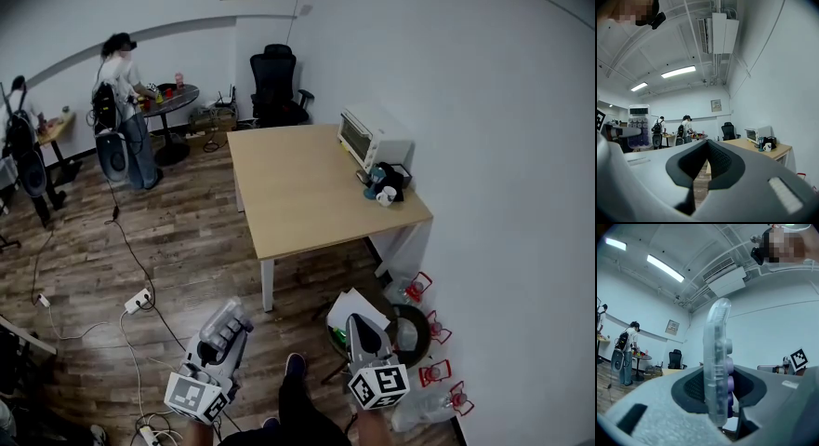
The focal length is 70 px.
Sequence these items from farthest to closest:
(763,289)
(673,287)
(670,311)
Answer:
(670,311)
(673,287)
(763,289)

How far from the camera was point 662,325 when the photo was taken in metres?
2.31

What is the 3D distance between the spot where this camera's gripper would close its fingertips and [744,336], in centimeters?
129.9

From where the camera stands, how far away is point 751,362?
958mm

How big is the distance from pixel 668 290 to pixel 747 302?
2737mm

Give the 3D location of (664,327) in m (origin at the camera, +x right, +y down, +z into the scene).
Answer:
(-1.691, -0.292, 2.361)

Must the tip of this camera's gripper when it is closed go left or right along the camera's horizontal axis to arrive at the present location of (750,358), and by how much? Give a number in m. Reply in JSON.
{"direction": "right", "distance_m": 0.725}

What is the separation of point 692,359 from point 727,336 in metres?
1.42

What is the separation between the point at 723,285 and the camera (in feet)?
4.67

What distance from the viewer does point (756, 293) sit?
4.019 feet

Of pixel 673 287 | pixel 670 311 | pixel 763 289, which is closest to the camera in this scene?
pixel 763 289

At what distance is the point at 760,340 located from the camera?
0.95 m

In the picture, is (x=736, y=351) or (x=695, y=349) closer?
(x=736, y=351)

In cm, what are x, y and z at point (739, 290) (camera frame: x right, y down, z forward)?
(94.0, -137.1, 162.6)

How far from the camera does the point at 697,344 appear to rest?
219.2cm

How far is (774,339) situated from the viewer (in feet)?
2.54

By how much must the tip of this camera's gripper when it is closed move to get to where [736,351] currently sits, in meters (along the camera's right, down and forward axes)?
(0.545, 0.286, 1.108)

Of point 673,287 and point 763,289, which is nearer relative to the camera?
point 763,289

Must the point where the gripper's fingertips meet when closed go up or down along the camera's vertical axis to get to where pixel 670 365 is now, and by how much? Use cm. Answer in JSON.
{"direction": "down", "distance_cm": 98.0}

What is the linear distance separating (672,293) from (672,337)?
1.76 m

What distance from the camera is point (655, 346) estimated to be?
2114 mm

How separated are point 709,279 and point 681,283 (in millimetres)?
1197

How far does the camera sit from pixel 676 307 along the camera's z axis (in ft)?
8.87

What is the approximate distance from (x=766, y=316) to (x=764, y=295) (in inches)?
23.62

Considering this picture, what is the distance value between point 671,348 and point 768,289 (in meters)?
3.66

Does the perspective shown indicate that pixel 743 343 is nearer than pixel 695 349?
Yes

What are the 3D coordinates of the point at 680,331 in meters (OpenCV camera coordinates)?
(-1.186, -0.141, 2.799)
